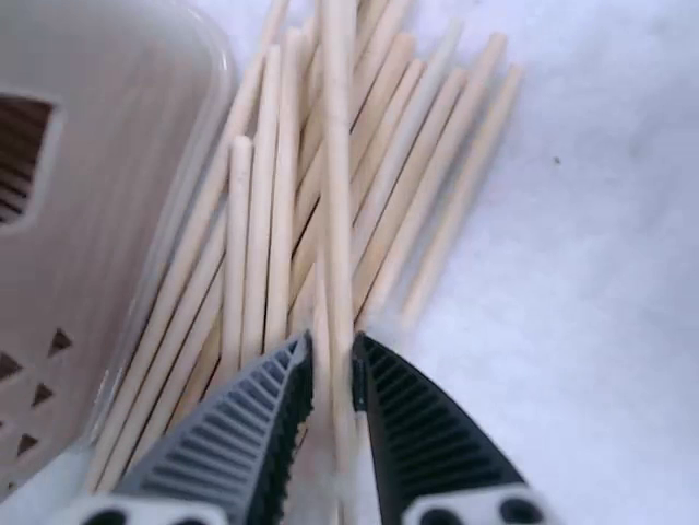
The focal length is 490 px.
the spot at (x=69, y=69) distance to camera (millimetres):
79
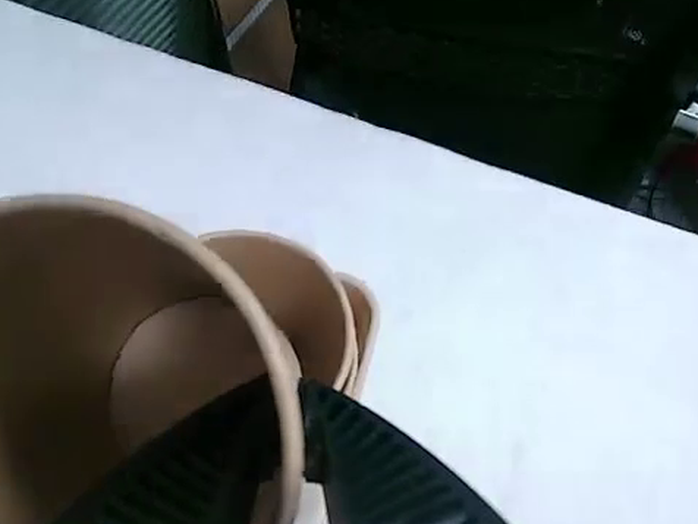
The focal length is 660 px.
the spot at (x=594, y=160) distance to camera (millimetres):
763
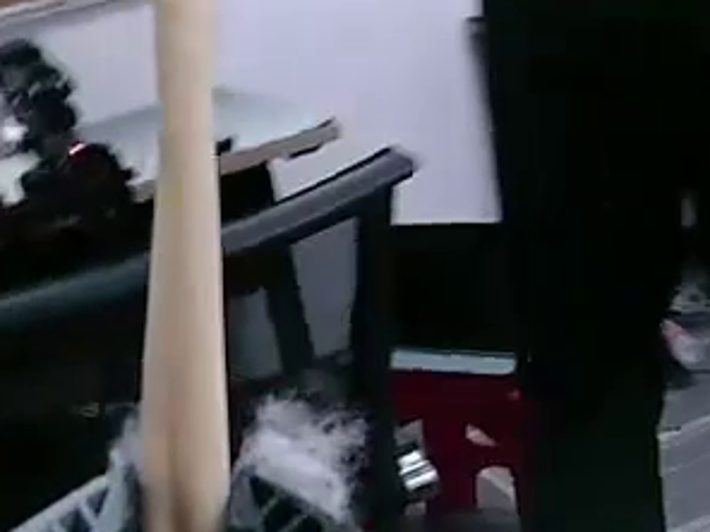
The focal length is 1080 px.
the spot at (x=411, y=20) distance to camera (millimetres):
2334
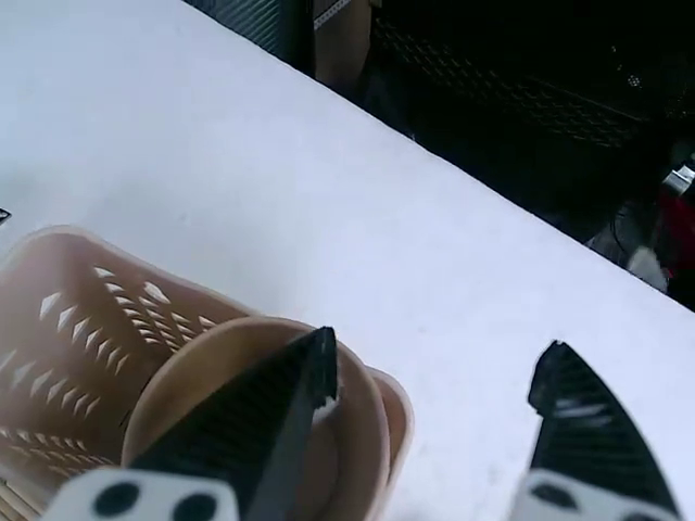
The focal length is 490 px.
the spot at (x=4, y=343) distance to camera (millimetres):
175
